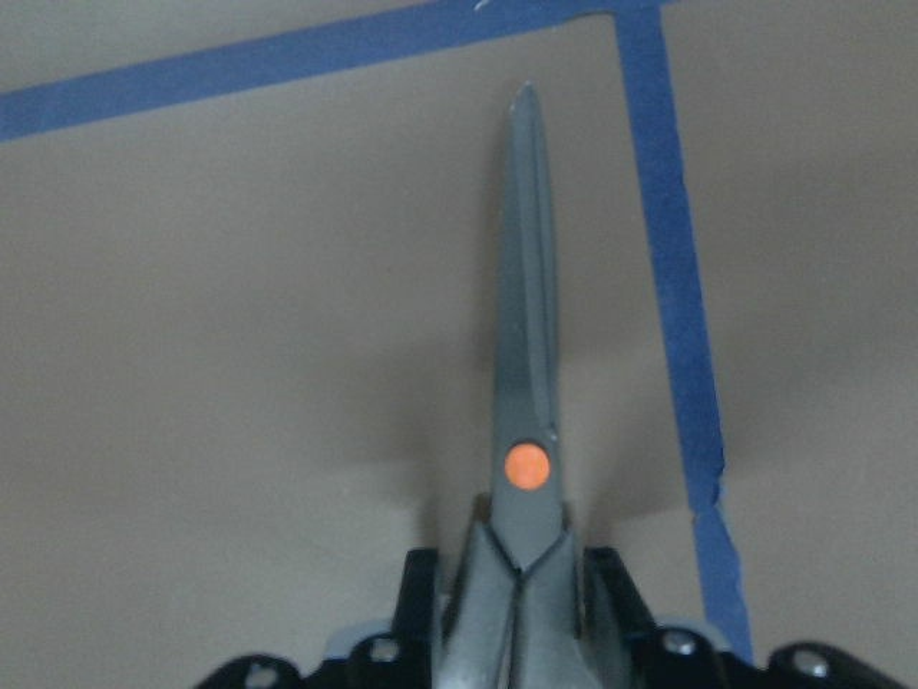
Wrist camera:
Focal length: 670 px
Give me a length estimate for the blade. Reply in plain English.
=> About 10.6 centimetres, I think.
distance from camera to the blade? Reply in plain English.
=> I'd say 14.9 centimetres.
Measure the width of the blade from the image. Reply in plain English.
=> I'd say 1.3 centimetres.
